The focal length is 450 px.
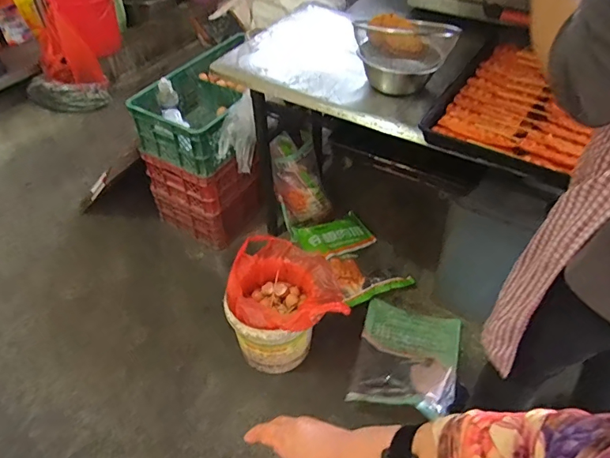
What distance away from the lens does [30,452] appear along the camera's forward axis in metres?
1.260

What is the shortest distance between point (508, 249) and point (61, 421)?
1.368 meters

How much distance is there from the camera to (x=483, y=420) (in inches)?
14.87

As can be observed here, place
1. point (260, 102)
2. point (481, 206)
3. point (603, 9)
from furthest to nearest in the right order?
point (260, 102) > point (481, 206) > point (603, 9)

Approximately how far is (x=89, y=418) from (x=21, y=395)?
10.02 inches

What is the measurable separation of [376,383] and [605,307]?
30.41 inches

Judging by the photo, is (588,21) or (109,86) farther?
(109,86)

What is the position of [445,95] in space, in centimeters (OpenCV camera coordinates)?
(33.5, -32.0, 108.5)

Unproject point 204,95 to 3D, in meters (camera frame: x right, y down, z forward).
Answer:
(-0.382, -0.505, 1.725)

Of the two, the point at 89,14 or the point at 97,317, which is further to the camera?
the point at 89,14

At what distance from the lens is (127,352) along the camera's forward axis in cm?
145.9

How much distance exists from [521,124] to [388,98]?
0.317 meters

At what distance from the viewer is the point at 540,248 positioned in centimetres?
69.8

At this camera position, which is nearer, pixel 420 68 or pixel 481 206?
pixel 420 68

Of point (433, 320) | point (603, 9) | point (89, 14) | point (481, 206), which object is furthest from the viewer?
point (89, 14)

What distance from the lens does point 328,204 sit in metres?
1.760

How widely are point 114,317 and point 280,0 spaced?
50.20 inches

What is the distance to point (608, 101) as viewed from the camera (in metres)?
0.453

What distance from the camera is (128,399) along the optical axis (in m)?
1.350

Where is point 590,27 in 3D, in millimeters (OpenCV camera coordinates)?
(268, -189, 426)

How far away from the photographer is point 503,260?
129.6 centimetres

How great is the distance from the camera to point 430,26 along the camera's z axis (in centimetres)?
110.2

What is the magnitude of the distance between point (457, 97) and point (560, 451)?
961mm
